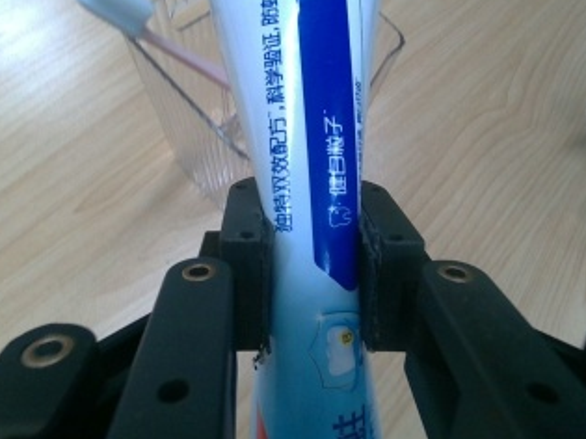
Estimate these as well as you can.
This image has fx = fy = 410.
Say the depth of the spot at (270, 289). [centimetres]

about 8.7 centimetres

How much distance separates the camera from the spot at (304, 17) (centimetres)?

about 7.3 centimetres

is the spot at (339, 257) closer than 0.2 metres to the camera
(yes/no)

yes

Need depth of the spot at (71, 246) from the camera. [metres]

about 0.250 metres

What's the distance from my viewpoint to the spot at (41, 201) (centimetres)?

about 25.9 centimetres

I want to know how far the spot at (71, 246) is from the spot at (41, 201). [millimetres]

about 39 millimetres

